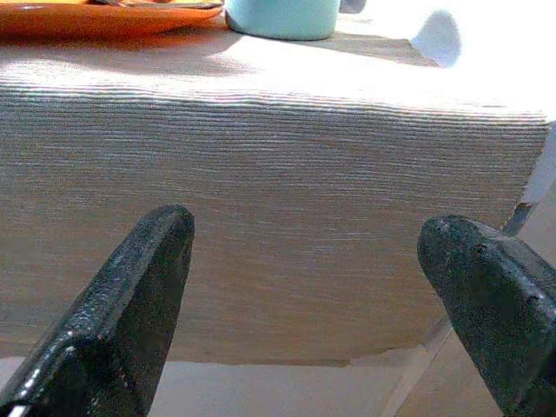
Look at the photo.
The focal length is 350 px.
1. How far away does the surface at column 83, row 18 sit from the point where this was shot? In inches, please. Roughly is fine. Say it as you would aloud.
Six inches
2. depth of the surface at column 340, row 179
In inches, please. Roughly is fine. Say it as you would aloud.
Six inches
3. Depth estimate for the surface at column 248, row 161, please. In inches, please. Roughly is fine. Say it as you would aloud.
Five inches
